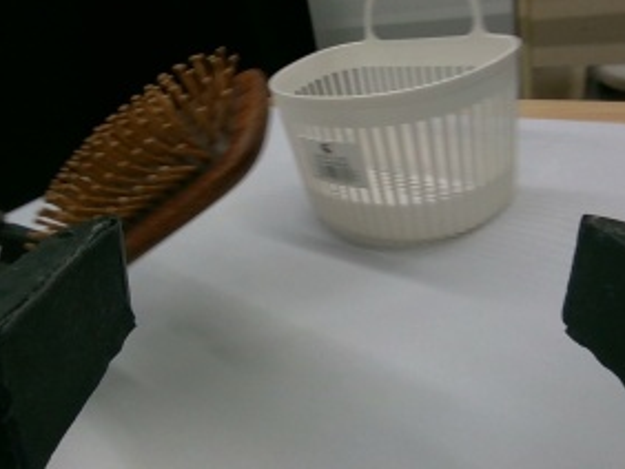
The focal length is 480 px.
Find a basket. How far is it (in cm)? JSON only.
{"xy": [404, 147], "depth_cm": 26.0}
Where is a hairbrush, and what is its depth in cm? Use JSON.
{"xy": [156, 147], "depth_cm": 20.0}
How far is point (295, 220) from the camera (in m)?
0.362
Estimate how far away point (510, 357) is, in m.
0.209
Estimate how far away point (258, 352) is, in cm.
25.0
